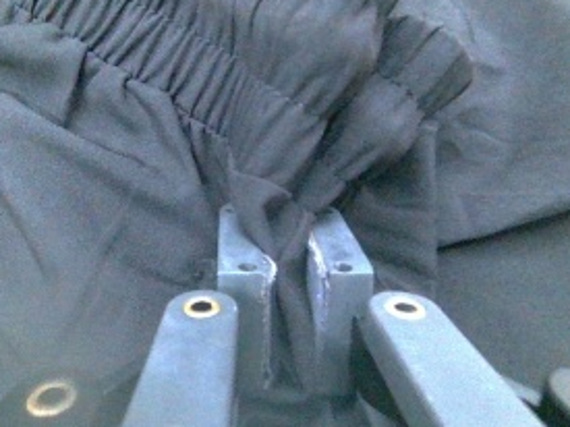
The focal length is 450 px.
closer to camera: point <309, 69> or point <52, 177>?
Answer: Point <309, 69>.
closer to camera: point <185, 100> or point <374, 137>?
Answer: Point <374, 137>.
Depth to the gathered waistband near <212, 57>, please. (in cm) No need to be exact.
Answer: 12 centimeters.
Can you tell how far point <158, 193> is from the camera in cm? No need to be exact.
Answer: 12 centimeters.
